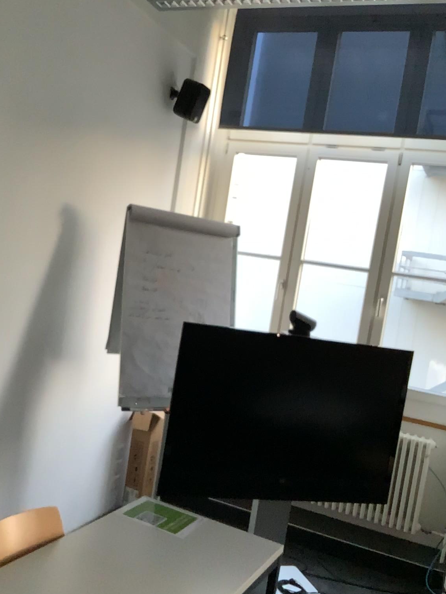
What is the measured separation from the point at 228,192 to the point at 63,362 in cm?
202

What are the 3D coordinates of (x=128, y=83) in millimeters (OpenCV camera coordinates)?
(-534, -1206, 3544)

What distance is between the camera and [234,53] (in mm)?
4532

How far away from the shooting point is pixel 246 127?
4532 millimetres

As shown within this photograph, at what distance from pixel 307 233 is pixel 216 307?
1176 mm

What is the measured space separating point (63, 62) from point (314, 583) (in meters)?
3.05

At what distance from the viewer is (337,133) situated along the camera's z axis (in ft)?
13.5

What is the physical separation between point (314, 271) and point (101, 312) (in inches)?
63.6

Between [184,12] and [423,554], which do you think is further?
[423,554]

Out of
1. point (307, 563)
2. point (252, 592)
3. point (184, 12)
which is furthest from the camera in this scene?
point (307, 563)

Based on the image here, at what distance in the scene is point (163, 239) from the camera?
345 cm

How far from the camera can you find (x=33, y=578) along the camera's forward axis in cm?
176

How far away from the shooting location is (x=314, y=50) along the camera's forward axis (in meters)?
4.48

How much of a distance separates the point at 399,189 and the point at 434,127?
0.47 metres

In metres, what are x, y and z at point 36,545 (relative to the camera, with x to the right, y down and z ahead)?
(-0.58, 0.78, 1.97)

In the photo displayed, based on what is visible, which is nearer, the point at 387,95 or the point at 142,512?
the point at 142,512

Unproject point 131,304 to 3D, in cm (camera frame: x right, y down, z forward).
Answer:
(-48, 4, 330)

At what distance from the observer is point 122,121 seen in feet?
11.6

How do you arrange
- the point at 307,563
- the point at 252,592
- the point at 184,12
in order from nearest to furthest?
1. the point at 252,592
2. the point at 184,12
3. the point at 307,563

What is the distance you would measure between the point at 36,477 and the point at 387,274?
100 inches

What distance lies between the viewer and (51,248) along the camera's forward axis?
10.3 ft

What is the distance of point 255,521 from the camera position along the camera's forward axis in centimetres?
312

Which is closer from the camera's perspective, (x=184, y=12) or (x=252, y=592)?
(x=252, y=592)
